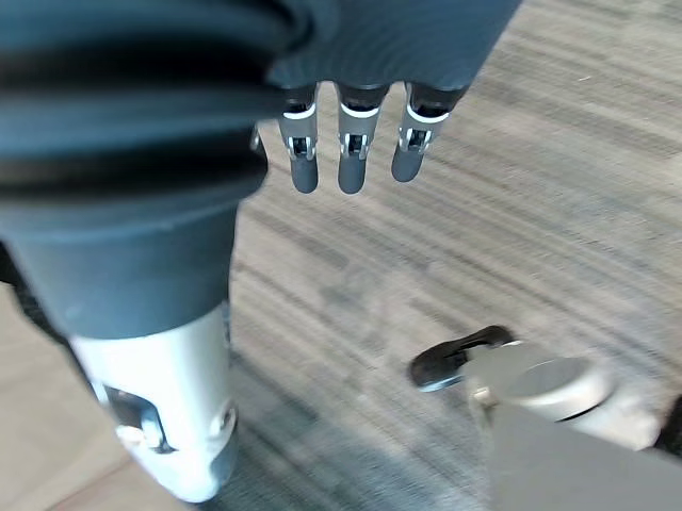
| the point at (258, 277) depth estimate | 72.9 centimeters. |
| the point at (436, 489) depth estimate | 59.3 centimeters. |
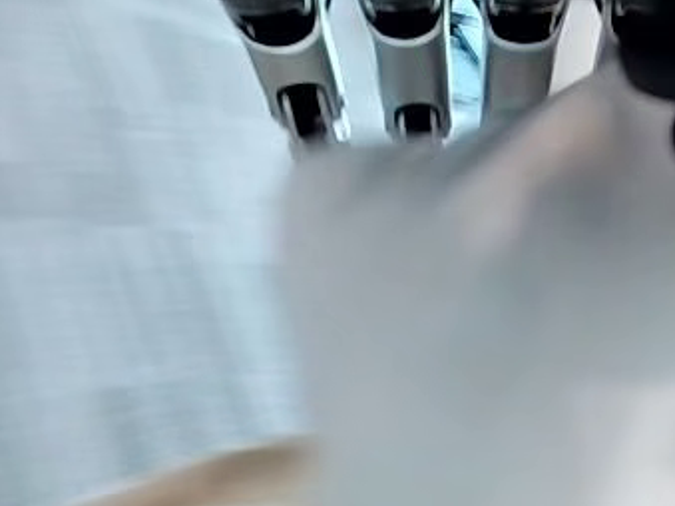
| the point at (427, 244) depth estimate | 12.1 centimeters. |
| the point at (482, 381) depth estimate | 11.1 centimeters. |
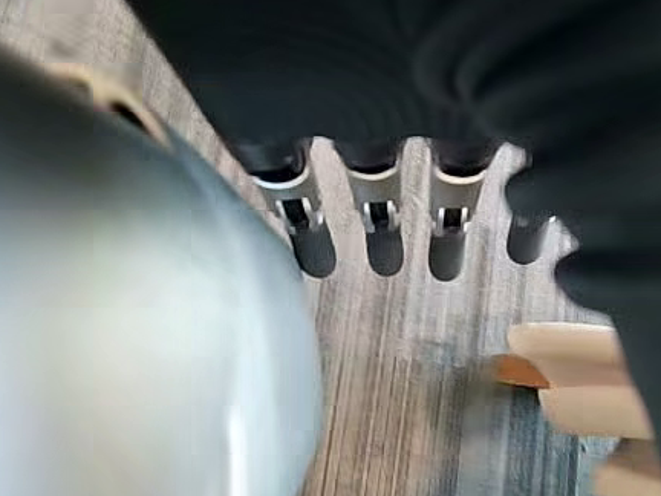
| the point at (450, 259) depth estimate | 18.1 centimeters. |
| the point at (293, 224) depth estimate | 15.6 centimeters. |
